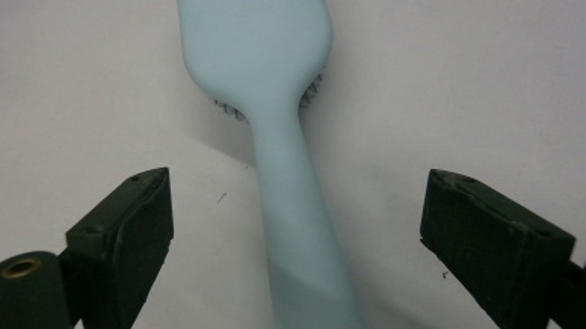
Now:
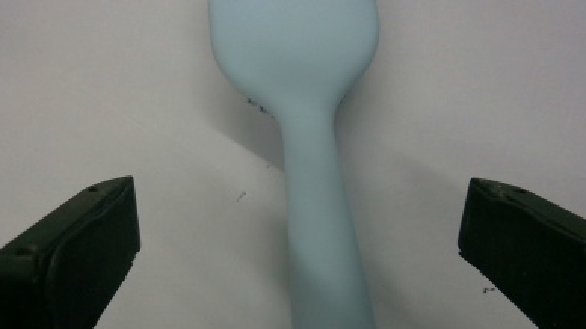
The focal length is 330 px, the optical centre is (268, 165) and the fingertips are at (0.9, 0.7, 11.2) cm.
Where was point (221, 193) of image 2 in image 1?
[203, 197]
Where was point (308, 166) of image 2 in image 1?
[275, 152]
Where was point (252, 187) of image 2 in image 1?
[232, 188]
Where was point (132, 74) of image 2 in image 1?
[118, 102]
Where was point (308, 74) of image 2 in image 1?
[269, 71]
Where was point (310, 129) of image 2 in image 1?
[274, 119]
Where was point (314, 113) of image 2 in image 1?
[278, 106]
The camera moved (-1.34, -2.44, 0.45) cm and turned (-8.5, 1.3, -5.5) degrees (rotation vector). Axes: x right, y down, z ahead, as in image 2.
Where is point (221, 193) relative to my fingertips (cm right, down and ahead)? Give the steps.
In image 1: (203, 197)
Lens distortion: small
Corrected for the turn = (203, 197) rotated by (8.5, -1.3, 5.5) degrees = (195, 141)
Parallax in y = 141 - 193 = -52 px
Pixels from centre = 141 - 165 = -24 px
Depth = (focal length * move down - pixels from centre * move ahead) / parallax = (330 * (-2.44) - (-24) * 0.45) / (-52) = (-805.2 - (-10.8)) / (-52) = -794.4 / (-52) = 15.3 cm
Right of the camera = (x - centre x) * depth / focal length = (221 - 268) * 15.3 / 330 = -2.2 cm
Down from the camera = (y - centre y) * depth / focal length = (193 - 165) * 15.3 / 330 = 1.3 cm
Offset = (right, down, depth) - fingertips = (-2.2, 1.3, 15.3) - (0.9, 0.7, 11.2) = (-3.1, 0.6, 4.1) cm
Is that point where the fingertips would close? no
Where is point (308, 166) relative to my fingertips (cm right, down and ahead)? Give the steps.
In image 1: (275, 152)
Lens distortion: small
Corrected for the turn = (275, 152) rotated by (8.5, -1.3, 5.5) degrees = (271, 103)
Parallax in y = 103 - 166 = -63 px
Pixels from centre = 103 - 165 = -62 px
Depth = (focal length * move down - pixels from centre * move ahead) / parallax = (330 * (-2.44) - (-62) * 0.45) / (-63) = (-805.2 - (-27.9)) / (-63) = -777.3 / (-63) = 12.3 cm
Right of the camera = (x - centre x) * depth / focal length = (308 - 268) * 12.3 / 330 = 1.5 cm
Down from the camera = (y - centre y) * depth / focal length = (166 - 165) * 12.3 / 330 = 0.0 cm
Offset = (right, down, depth) - fingertips = (1.5, 0.0, 12.3) - (0.9, 0.7, 11.2) = (0.6, -0.7, 1.1) cm
Is that point where the fingertips would close? maybe
